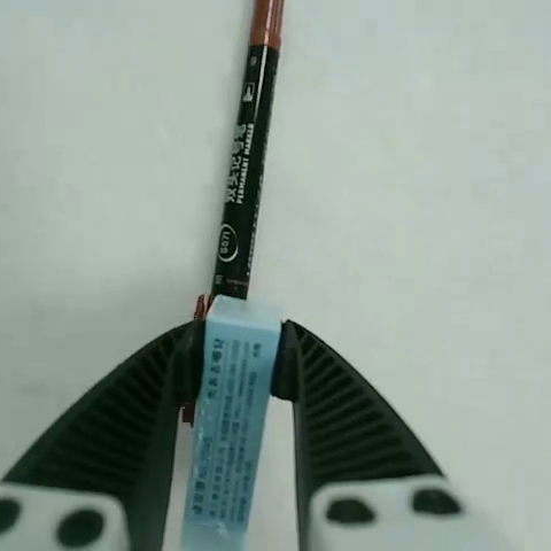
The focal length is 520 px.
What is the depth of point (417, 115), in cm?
17.2
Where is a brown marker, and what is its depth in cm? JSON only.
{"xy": [247, 172], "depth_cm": 16.1}
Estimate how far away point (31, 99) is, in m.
0.175
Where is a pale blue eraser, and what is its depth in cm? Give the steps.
Location: (229, 426)
Endpoints: (197, 422), (263, 430)
Size in the image = √((263 - 197)² + (430 - 422)²) = 66 px
Physical size ≈ 1.7 cm
Depth = focal length · physical size / size in the image = 520 · 1.7 / 66 = 13.4 cm
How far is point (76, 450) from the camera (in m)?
0.088
